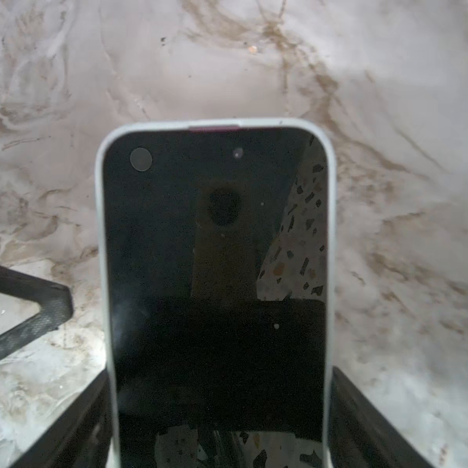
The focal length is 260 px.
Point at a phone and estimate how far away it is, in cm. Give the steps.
Position in the image: (245, 303)
Edge pixels: (101, 293), (332, 293)
Size in pixels = 332 - 101 = 231 px
Actual size ≈ 7.4 cm
Distance = focal length * actual size / size in pixels = 260 * 7.4 / 231 = 8.3 cm
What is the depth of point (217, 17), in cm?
16.7
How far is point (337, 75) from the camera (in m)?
0.142
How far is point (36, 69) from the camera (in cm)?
21.4
